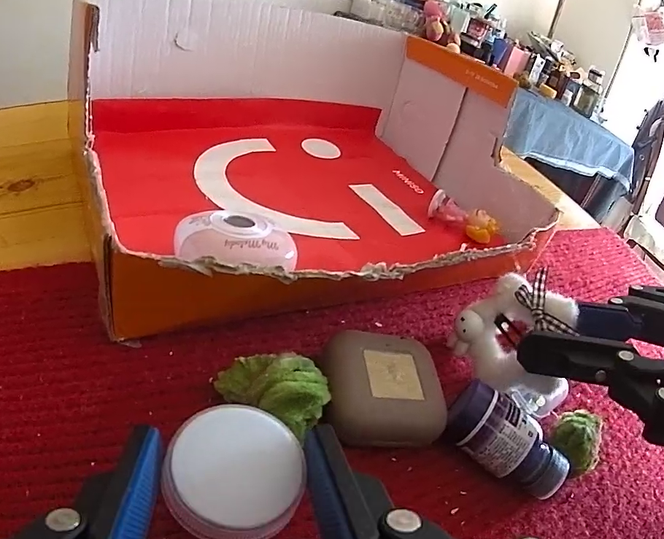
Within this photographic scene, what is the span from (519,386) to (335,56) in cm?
29.1

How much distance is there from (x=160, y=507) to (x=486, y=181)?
30.7 cm

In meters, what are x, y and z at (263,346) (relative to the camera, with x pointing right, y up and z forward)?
(-0.028, -0.031, 0.180)

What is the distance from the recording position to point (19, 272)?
0.551 ft

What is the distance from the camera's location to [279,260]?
0.179m

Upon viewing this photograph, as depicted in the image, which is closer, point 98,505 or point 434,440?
point 98,505

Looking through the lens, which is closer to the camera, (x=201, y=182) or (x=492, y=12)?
(x=201, y=182)

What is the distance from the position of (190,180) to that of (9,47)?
115.2 centimetres

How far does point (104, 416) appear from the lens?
13.2 cm

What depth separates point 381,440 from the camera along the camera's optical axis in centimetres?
15.1

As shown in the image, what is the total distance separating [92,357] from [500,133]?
0.305 m

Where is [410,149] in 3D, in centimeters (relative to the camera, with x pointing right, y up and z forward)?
(7.3, 10.7, 38.9)

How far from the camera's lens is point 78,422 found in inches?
4.99

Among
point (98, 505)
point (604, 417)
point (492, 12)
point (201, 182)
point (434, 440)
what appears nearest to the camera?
point (98, 505)

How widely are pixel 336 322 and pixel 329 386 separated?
5.0cm

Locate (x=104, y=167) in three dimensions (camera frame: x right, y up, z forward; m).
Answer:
(-0.138, 0.068, 0.250)

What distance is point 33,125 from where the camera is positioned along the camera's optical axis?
294mm

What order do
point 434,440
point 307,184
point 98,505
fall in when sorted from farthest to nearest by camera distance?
point 307,184 → point 434,440 → point 98,505

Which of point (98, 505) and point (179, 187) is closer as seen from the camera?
point (98, 505)

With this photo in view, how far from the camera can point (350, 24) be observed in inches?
13.27

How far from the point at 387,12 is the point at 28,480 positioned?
1539mm

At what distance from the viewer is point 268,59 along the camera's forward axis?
1.058ft

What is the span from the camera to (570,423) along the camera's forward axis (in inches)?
6.76
